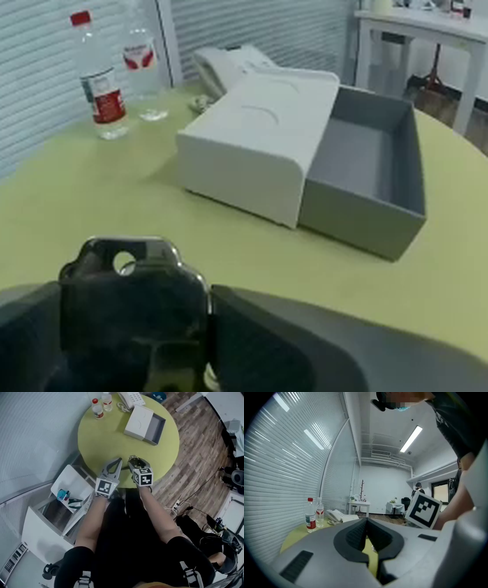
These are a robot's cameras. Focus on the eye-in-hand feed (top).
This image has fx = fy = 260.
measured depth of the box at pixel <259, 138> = 285 millimetres
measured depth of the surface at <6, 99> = 375 millimetres
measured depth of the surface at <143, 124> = 483 millimetres
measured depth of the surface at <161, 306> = 85 millimetres
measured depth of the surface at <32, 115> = 436 millimetres
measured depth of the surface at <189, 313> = 89 millimetres
